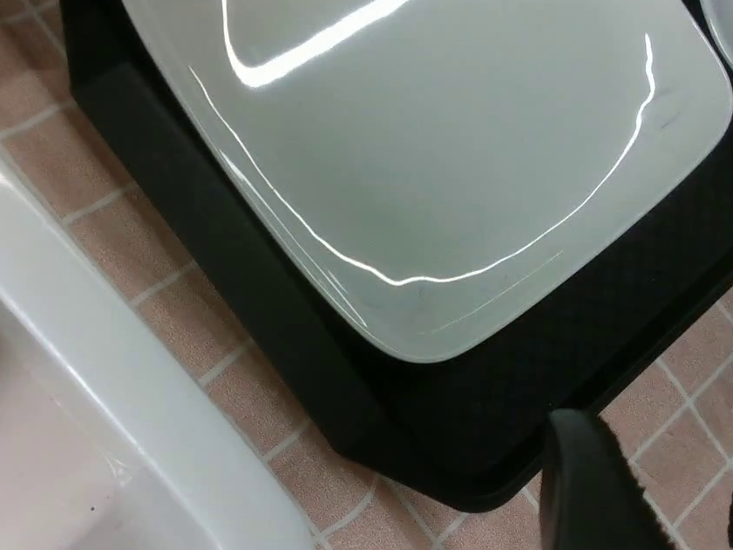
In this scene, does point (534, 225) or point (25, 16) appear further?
point (534, 225)

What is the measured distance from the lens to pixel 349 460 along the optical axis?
12.21 inches

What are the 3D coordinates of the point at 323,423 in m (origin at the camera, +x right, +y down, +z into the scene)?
(-0.017, 0.057, 0.305)

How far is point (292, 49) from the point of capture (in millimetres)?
340

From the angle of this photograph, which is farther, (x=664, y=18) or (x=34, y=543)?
(x=664, y=18)

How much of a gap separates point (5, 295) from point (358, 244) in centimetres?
17.9

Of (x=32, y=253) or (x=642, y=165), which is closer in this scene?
(x=32, y=253)

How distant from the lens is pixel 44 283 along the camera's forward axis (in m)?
0.18

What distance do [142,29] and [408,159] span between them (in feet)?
0.40

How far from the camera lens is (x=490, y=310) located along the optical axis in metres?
0.34

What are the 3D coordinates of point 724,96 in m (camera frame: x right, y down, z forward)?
(0.175, -0.088, 0.384)

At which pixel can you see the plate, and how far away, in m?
(428,139), 0.356 m

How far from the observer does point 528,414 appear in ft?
1.18

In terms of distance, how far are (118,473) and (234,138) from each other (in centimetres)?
13.9

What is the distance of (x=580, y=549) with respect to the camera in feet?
0.29

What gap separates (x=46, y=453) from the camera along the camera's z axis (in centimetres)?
29.7

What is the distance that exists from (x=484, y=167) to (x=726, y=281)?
0.470 ft

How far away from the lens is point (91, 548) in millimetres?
297

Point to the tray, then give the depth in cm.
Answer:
(184, 210), 29.9 cm
